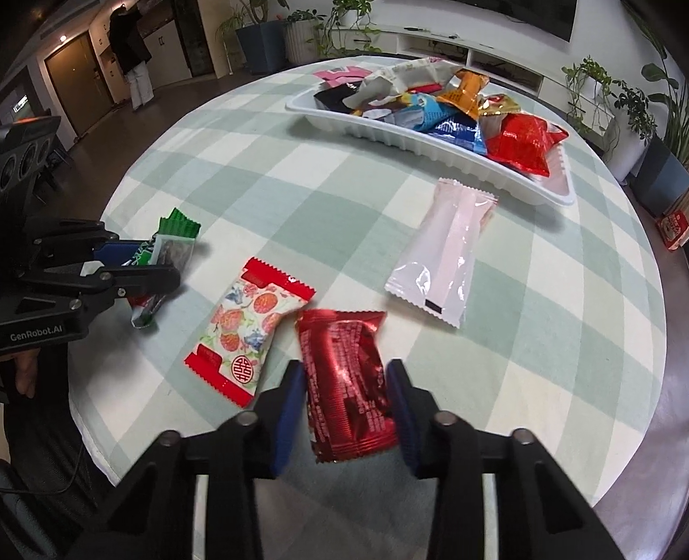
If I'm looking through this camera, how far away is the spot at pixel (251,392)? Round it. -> 0.11m
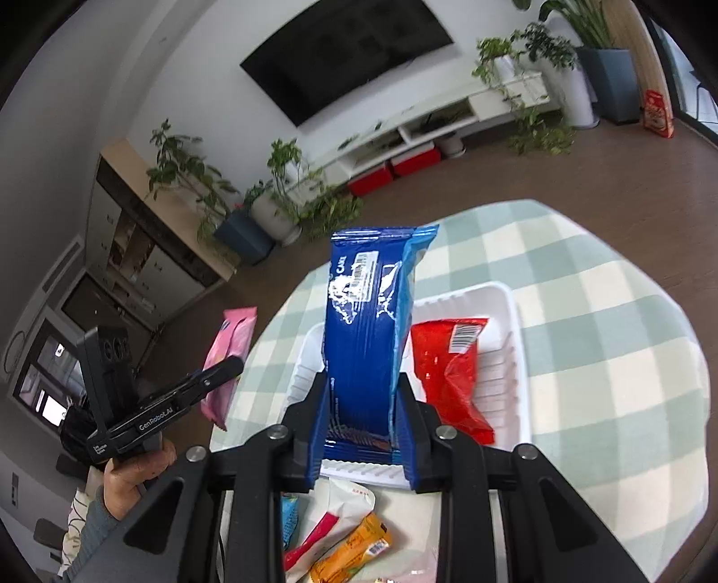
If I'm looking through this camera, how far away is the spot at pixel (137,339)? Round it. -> 3.77m
